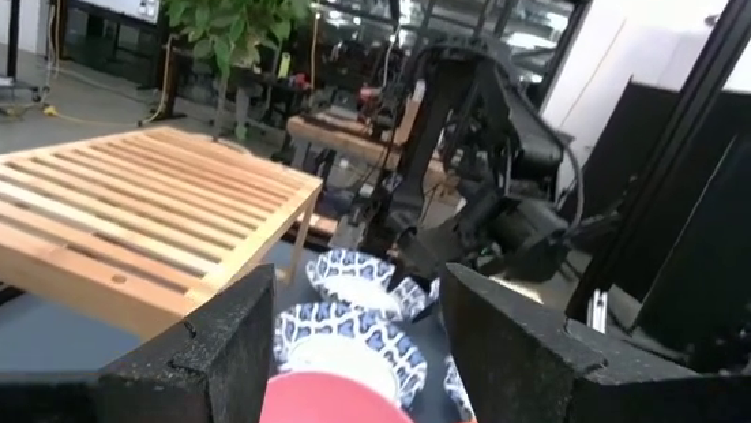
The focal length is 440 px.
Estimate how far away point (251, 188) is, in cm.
50.3
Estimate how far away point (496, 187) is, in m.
0.518
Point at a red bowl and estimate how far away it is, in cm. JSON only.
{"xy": [325, 412], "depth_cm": 39.2}
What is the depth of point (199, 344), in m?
0.065
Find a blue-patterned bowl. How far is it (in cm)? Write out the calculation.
Location: (349, 276)
Endpoints: (307, 263), (428, 304)
Apparent span = √((428 - 307)² + (304 - 263)²) = 128 px
Physical span ≈ 18.6 cm
Depth = focal length · physical span / apparent span = 440 · 18.6 / 128 = 63.9 cm
